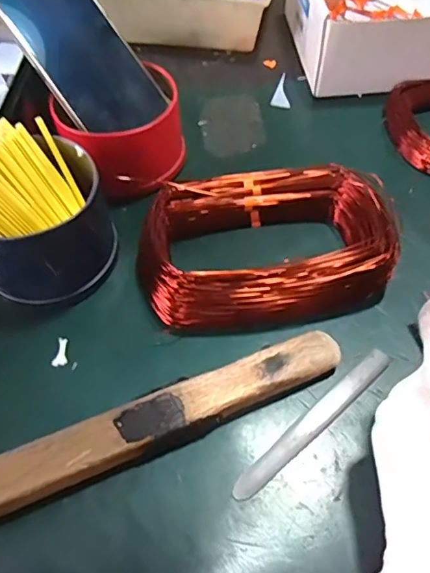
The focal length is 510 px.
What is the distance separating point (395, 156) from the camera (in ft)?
1.478

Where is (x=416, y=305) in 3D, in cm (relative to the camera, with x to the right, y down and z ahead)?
(14.6, 1.3, 38.0)

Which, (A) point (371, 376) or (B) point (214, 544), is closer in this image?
(B) point (214, 544)

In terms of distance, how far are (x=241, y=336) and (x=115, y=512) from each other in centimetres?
13.4

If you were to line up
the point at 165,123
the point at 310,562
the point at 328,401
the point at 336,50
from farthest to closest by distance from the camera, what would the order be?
the point at 336,50, the point at 165,123, the point at 328,401, the point at 310,562

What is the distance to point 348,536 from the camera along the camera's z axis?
287mm

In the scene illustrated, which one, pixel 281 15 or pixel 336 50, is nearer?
pixel 336 50

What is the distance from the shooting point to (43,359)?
0.348m

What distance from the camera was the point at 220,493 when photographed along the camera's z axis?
29.8cm

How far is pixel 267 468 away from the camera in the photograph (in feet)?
1.003

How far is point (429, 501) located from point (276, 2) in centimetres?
57.5

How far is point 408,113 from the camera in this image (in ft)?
1.513

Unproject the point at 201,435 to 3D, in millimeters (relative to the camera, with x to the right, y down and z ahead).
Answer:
(-8, 90, 316)

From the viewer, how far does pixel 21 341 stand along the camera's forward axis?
355 mm

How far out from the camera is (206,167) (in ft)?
1.489

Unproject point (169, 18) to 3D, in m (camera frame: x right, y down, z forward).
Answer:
(-0.048, -0.285, 0.535)

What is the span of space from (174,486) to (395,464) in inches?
4.86

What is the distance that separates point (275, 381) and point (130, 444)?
0.093m

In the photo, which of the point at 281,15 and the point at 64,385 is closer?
the point at 64,385

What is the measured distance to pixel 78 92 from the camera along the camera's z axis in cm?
40.0

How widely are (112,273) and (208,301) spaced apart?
8.2 cm

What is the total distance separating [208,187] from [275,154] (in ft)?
0.317

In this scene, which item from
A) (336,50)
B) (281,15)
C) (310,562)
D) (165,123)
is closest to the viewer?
(310,562)
